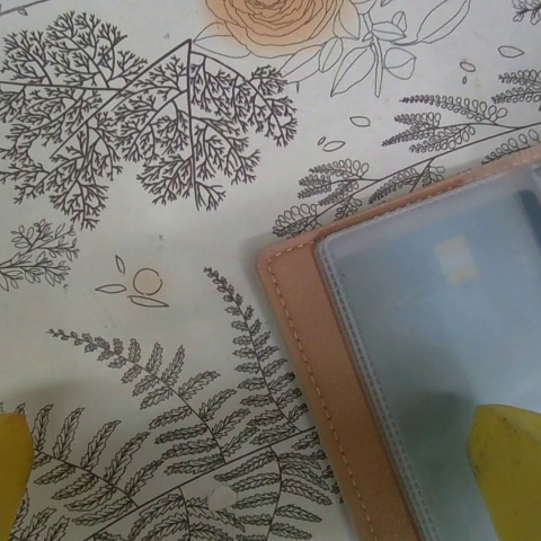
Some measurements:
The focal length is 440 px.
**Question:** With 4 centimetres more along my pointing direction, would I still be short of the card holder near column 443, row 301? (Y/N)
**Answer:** N.

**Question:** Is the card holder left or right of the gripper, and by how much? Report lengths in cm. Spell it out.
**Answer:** Right: five centimetres.

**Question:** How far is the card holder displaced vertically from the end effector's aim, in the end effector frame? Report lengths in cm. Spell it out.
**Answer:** Up: two centimetres.

